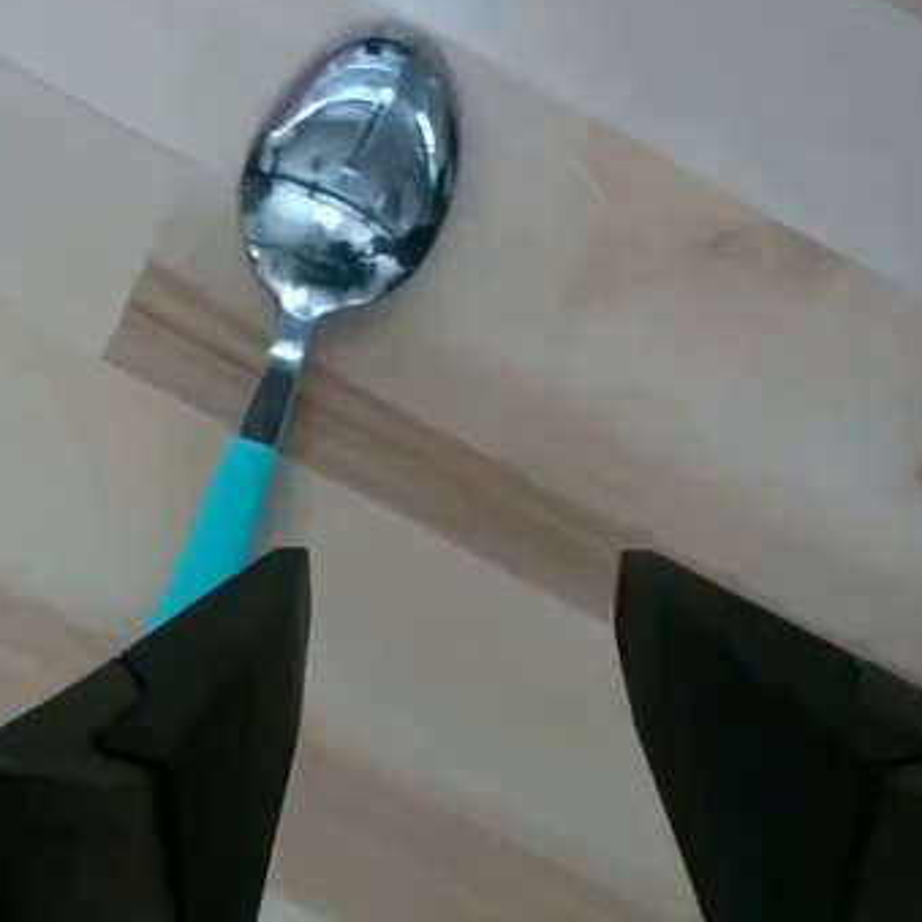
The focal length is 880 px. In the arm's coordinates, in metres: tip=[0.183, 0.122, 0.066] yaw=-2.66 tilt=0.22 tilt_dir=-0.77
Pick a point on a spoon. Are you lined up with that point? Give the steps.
Spoon: pixel (354, 156)
Where the gripper would land: (459, 475)
Error right in the picture ~ -0.021 m
Error up in the picture ~ 0.062 m
Picture right, in the arm's axes = (cos(yaw), sin(yaw)) = (cos(-2.66), sin(-2.66)) = (-0.886, -0.463)
Picture up, in the arm's axes = (-sin(yaw), cos(yaw)) = (0.463, -0.886)
Move = error right * picture right + error up * picture up = -0.021 * (-0.886, -0.463) + 0.062 * (0.463, -0.886) = (0.047, -0.045) m
New position = tip + move = (0.183, 0.122) + (0.047, -0.045) = (0.230, 0.077) m
Distance to move = sqrt(0.047**2 + (-0.045)**2) = 0.065 m
Lined up (within 0.02 m)? 0.065 >= 0.02, so no
